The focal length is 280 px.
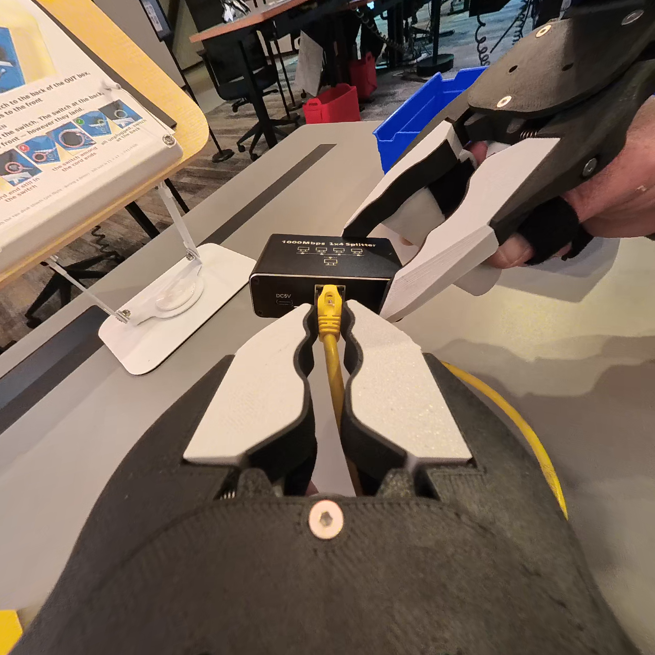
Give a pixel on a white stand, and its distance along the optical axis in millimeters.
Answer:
[170,304], 402 millimeters

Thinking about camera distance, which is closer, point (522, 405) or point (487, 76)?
point (487, 76)

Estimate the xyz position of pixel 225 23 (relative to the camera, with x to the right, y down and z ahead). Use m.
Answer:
(-0.676, -2.021, 1.840)

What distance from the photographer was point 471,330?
275 millimetres

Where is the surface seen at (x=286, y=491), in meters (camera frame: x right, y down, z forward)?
(-0.034, 0.134, 0.228)

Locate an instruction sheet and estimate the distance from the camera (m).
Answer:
[70,122], 0.279 m

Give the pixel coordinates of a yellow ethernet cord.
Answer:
(329,301)

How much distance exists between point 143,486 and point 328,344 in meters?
0.08

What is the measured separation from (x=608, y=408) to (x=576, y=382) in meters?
0.03

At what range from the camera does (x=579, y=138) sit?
0.10m

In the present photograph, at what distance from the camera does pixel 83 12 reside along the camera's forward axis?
30.5 cm

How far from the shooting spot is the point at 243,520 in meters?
0.05

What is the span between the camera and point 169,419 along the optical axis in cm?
7.2

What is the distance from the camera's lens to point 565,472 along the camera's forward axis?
19.3cm

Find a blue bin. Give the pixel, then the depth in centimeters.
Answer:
[420, 115], 43.5 centimeters

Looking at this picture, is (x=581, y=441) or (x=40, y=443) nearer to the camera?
(x=581, y=441)

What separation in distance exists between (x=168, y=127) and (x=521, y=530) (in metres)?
0.42

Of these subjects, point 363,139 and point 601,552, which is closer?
point 601,552

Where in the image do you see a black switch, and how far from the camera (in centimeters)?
[330, 258], 15.8 centimeters

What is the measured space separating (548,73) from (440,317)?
0.20 metres

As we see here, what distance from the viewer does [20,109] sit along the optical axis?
26.4cm

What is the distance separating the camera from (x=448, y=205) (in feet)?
0.61

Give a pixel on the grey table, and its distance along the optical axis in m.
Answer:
(498, 354), 0.254 m
